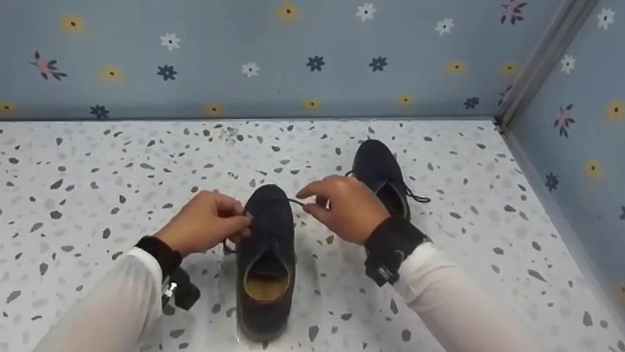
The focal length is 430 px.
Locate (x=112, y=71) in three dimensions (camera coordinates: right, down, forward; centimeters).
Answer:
(-38.7, -20.1, 80.5)

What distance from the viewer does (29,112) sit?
0.845 metres

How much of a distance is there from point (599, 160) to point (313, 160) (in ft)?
1.736

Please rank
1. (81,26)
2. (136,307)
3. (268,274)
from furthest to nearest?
(81,26)
(268,274)
(136,307)

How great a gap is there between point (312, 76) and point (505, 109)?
0.475 meters

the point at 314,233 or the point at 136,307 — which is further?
the point at 314,233

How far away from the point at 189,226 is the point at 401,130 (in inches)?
22.11

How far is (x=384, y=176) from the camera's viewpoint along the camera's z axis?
2.461 ft

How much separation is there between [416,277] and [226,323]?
291 millimetres

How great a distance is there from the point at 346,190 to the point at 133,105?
0.530 m

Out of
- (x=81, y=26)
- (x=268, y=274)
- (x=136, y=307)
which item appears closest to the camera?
(x=136, y=307)

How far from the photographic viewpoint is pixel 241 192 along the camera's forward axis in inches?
31.69

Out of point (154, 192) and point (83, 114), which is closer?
point (154, 192)

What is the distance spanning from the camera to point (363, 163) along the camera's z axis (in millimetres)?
829

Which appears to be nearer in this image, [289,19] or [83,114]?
[289,19]

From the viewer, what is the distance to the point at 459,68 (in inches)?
37.09

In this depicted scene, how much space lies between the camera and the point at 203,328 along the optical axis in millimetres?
637

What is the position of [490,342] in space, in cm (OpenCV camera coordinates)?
(18.0, 16.9, 46.8)

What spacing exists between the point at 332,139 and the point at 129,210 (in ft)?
1.393

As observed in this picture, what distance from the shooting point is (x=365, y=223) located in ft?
1.884

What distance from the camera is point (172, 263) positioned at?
0.534 m

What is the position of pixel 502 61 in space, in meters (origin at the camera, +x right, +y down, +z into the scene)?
(0.405, -0.246, 0.949)

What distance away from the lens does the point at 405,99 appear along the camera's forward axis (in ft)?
3.235
